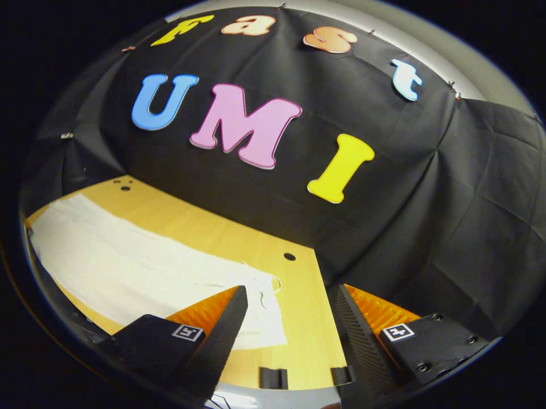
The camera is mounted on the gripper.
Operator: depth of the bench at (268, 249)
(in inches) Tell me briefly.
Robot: In camera coordinates, the bench at (268, 249) has a depth of 29.6 in.
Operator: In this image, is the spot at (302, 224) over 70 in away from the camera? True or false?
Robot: false
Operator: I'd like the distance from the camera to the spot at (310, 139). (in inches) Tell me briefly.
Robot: Looking through the camera, the spot at (310, 139) is about 26.8 in away.
